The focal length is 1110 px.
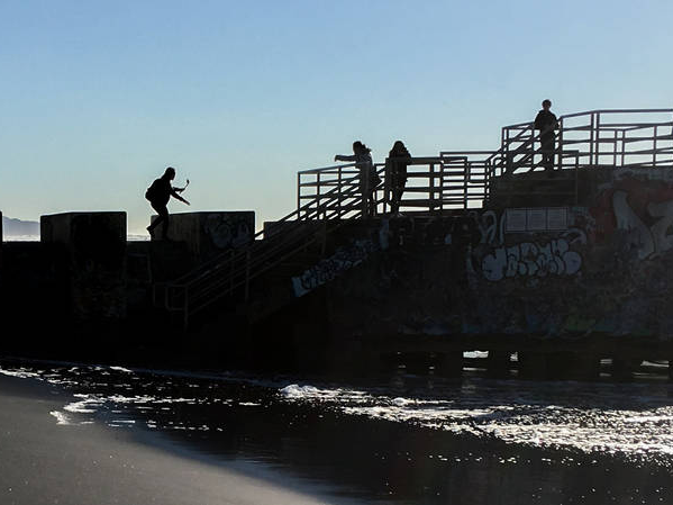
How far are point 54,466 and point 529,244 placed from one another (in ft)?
42.4

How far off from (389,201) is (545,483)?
11341mm

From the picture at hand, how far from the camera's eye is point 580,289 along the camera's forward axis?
66.5 ft

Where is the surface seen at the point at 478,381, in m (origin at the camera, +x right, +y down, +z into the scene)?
(2.45, 2.24, 19.31)

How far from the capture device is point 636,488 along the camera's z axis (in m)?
9.60

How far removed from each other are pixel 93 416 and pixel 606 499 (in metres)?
6.07

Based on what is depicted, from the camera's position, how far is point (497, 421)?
45.6 feet

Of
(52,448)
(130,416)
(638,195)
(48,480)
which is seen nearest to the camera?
(48,480)

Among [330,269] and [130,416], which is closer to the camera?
[130,416]

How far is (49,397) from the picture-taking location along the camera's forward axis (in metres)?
14.3

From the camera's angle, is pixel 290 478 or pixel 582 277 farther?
pixel 582 277

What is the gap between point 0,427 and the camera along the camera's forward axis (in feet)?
35.1

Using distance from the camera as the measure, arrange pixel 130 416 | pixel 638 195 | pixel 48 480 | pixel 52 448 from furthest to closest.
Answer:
pixel 638 195
pixel 130 416
pixel 52 448
pixel 48 480

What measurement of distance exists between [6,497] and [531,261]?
1404 centimetres

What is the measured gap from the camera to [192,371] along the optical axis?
63.8 ft

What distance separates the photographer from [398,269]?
66.6 ft

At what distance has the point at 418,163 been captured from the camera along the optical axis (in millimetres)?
20577

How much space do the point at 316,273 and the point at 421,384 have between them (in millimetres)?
2976

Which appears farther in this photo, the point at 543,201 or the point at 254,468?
the point at 543,201

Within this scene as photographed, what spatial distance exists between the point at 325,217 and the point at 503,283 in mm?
3488

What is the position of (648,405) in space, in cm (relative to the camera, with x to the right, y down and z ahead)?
(452, 221, 1611)

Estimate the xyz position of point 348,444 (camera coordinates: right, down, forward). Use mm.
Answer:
(129, 2000, 11594)

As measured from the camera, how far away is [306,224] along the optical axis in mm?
21203
